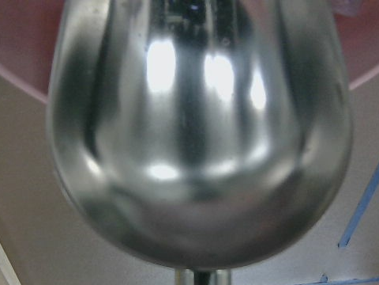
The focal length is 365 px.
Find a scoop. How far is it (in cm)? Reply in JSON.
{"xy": [199, 135], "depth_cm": 9.6}
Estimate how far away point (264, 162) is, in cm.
10.0
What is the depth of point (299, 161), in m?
0.104
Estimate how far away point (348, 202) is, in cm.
34.2
